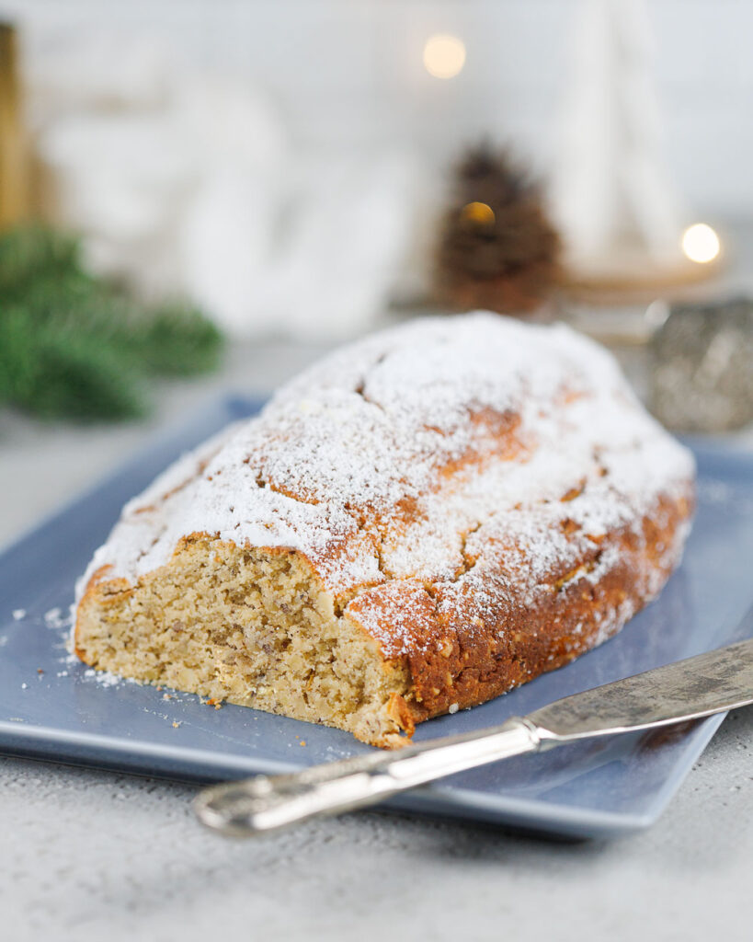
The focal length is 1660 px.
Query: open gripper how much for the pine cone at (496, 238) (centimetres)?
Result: 6
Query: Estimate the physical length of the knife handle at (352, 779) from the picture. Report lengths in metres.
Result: 0.08
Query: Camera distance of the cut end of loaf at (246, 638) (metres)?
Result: 0.46
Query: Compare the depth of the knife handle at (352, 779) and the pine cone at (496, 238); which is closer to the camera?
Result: knife handle
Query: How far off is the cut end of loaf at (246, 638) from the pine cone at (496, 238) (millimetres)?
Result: 399
